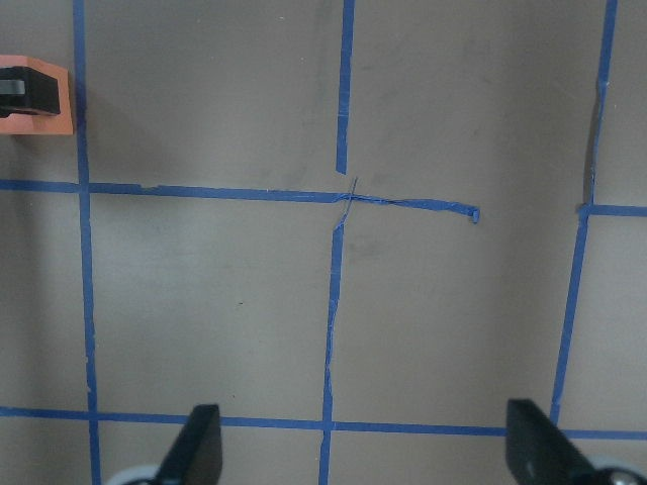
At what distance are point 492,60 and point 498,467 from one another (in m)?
0.41

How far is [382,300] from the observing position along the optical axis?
0.47 metres

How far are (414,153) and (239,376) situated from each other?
28.4 cm

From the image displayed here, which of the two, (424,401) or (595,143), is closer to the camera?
(595,143)

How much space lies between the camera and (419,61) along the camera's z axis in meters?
0.43

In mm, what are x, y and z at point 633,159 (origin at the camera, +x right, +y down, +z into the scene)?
(293, -81, 443)

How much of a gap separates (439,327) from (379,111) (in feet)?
0.72

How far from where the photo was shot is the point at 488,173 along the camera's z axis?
0.45 m

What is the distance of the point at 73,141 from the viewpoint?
440mm

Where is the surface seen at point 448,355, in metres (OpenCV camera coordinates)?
(0.126, 0.113, 0.478)

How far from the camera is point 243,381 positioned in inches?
18.99

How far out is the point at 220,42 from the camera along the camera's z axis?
42.4 centimetres

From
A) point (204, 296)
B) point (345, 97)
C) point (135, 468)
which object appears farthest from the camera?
point (135, 468)

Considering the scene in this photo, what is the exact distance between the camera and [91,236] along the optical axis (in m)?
0.46

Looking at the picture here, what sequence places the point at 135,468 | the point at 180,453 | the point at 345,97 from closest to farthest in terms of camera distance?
the point at 180,453 → the point at 345,97 → the point at 135,468

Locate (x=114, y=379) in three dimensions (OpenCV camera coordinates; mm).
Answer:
(-216, 139, 481)

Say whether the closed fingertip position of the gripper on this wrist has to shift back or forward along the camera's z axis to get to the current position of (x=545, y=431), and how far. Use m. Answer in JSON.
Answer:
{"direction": "back", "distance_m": 0.037}

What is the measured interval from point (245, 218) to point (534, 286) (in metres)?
0.29

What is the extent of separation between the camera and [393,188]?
44.8 cm

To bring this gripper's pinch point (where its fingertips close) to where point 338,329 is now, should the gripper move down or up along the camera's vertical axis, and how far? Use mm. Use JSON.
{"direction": "down", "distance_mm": 29}

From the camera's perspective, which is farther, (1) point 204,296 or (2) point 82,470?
(2) point 82,470

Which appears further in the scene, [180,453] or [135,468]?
[135,468]

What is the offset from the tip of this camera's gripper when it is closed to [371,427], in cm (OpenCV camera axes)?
(3.7, 13.5, 33.2)

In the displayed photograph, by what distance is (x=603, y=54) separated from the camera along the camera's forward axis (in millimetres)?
426

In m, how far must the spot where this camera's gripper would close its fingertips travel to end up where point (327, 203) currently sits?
0.31

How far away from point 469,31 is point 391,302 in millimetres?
262

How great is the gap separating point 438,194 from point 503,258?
9.2 cm
